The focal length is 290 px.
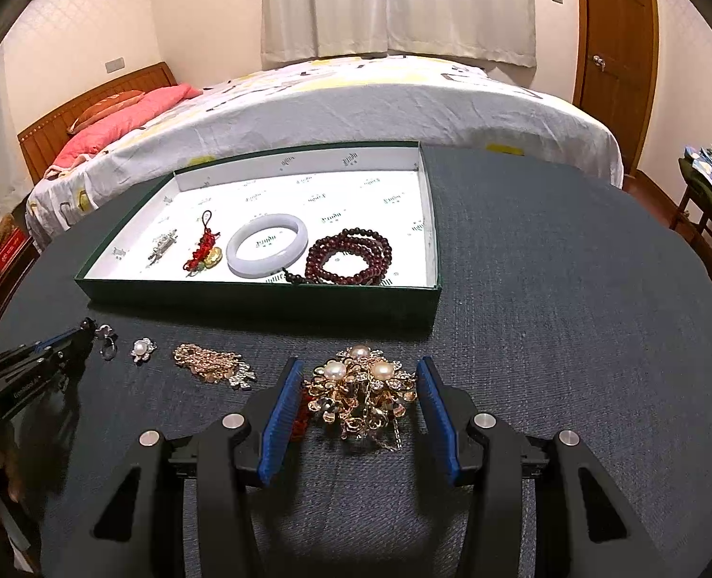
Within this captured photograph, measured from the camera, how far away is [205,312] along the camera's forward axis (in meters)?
0.183

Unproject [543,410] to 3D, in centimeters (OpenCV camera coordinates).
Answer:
(9.9, 6.4, 12.2)

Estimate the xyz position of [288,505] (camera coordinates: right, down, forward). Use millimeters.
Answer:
(-31, 99, 105)

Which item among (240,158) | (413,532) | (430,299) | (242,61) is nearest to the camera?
(413,532)

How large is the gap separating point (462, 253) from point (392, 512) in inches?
7.01

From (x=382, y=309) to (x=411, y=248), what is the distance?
0.074 metres

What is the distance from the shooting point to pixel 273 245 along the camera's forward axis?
9.02 inches

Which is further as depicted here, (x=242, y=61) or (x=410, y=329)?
(x=242, y=61)

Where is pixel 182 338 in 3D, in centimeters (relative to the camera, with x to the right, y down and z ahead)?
(-12.1, 3.4, 17.6)

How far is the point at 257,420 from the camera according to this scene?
0.076 meters

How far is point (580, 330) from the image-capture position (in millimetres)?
151

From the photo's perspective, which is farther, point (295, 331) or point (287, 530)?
point (295, 331)

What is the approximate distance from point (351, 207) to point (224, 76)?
82.26 inches

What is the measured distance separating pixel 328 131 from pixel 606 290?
452mm

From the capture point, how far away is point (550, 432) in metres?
0.113

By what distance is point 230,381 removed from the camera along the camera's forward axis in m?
0.149

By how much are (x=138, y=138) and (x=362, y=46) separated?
134.4 centimetres

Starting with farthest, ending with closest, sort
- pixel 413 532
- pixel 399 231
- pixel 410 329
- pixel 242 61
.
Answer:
pixel 242 61 > pixel 399 231 > pixel 410 329 > pixel 413 532

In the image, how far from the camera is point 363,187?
11.04 inches

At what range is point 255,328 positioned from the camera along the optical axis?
0.176 meters

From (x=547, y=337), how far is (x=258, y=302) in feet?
0.577

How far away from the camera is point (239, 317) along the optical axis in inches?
7.10

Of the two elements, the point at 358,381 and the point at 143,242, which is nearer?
the point at 358,381
